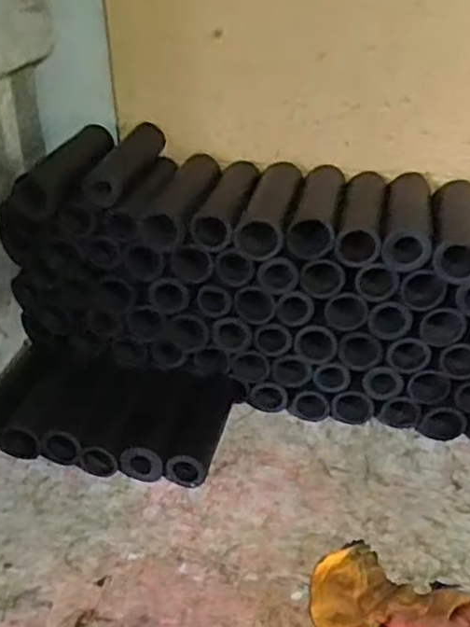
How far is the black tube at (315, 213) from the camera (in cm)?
87.2
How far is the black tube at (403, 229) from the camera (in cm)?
84.4
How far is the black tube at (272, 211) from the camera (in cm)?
87.2
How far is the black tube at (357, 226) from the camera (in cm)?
86.2
